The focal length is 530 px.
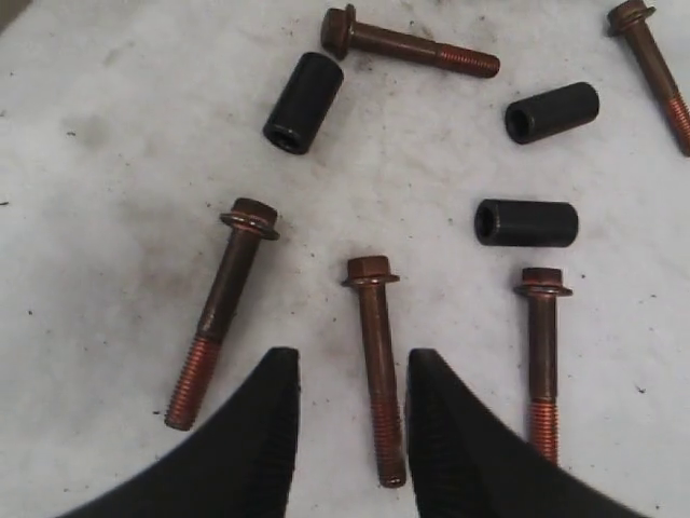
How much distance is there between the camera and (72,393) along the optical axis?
0.161m

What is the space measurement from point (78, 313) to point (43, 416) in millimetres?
31

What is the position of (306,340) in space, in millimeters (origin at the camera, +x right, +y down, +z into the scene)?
(-13, 35, 180)

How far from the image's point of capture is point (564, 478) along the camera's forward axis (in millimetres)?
71

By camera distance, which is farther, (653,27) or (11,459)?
(653,27)

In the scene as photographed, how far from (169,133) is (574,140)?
0.162m

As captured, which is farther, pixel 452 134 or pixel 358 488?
pixel 452 134

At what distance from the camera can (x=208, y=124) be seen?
0.190 meters

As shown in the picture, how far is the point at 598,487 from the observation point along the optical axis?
191 mm

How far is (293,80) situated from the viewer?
18.8 centimetres

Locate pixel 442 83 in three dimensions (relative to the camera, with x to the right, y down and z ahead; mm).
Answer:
(39, -62, 217)

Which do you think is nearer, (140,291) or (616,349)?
(140,291)

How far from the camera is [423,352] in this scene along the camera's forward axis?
0.114m

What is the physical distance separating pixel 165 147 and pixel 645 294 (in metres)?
0.192

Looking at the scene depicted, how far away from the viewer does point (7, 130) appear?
0.573 feet

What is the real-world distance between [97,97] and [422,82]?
121 mm

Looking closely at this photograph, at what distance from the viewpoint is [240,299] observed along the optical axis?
0.586 feet
